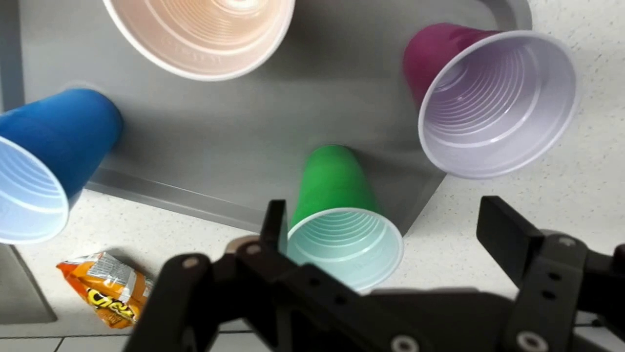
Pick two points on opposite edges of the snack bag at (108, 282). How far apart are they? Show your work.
True size ≈ 5.9 cm
Endpoints: (87, 302), (127, 265)
Apparent size = √((127 - 87)² + (302 - 265)²) = 54 px
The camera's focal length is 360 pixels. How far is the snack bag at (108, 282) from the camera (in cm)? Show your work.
Depth = focal length · true size / apparent size = 360 · 5.9 / 54 = 39.3 cm
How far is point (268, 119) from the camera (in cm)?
33.7
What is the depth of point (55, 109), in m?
0.263
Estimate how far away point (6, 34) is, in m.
0.280
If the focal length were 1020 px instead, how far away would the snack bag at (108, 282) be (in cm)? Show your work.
Depth = focal length · true size / apparent size = 1020 · 5.9 / 54 = 111.4 cm
